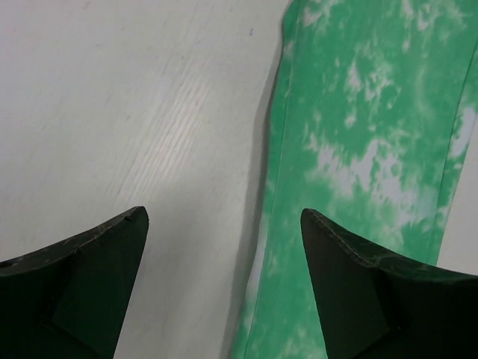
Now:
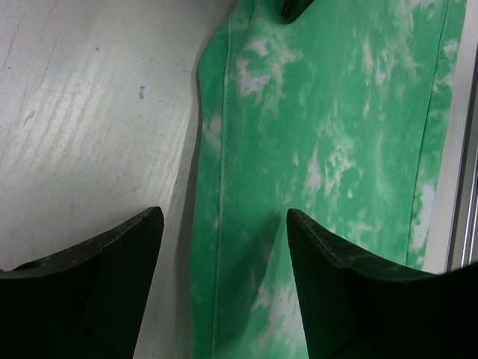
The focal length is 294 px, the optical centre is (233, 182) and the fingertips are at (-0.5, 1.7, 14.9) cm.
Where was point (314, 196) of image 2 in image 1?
[354, 94]
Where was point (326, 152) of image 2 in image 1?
[365, 68]
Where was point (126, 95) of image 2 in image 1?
[243, 33]
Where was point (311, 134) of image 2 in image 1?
[349, 50]
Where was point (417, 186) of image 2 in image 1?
[458, 110]
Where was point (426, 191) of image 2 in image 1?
[466, 113]
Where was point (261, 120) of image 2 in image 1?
[315, 37]
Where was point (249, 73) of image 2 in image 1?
[310, 13]
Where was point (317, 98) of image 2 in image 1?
[354, 27]
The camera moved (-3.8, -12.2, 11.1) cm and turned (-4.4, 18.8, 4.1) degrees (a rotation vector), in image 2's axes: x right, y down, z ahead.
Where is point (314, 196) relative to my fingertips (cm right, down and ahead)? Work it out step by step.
In image 1: (354, 94)
Lens distortion: small
Corrected for the turn = (354, 94) rotated by (4.4, -18.8, -4.1) degrees = (246, 71)
Shift in y = 71 - 196 = -125 px
Pixels from centre = 71 - 182 = -111 px
Depth = (focal length × move down - pixels from centre × move ahead) / shift = (294 × (-12.2) - (-111) × 11.1) / (-125) = (-3586.8 - (-1232.1)) / (-125) = -2354.7 / (-125) = 18.8 cm
Right of the camera = (x - centre x) × depth / focal length = (314 - 233) × 18.8 / 294 = 5.2 cm
Down from the camera = (y - centre y) × depth / focal length = (196 - 182) × 18.8 / 294 = 0.9 cm
Offset = (right, down, depth) - fingertips = (5.2, 0.9, 18.8) - (-0.5, 1.7, 14.9) = (5.7, -0.8, 3.9) cm
Between the fingers? no
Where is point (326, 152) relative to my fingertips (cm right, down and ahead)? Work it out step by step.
In image 1: (365, 68)
Lens distortion: small
Corrected for the turn = (365, 68) rotated by (4.4, -18.8, -4.1) degrees = (255, 46)
Shift in y = 46 - 152 = -106 px
Pixels from centre = 46 - 182 = -136 px
Depth = (focal length × move down - pixels from centre × move ahead) / shift = (294 × (-12.2) - (-136) × 11.1) / (-106) = (-3586.8 - (-1509.6)) / (-106) = -2077.2 / (-106) = 19.6 cm
Right of the camera = (x - centre x) × depth / focal length = (326 - 233) × 19.6 / 294 = 6.2 cm
Down from the camera = (y - centre y) × depth / focal length = (152 - 182) × 19.6 / 294 = -2.0 cm
Offset = (right, down, depth) - fingertips = (6.2, -2.0, 19.6) - (-0.5, 1.7, 14.9) = (6.7, -3.7, 4.7) cm
Between the fingers? no
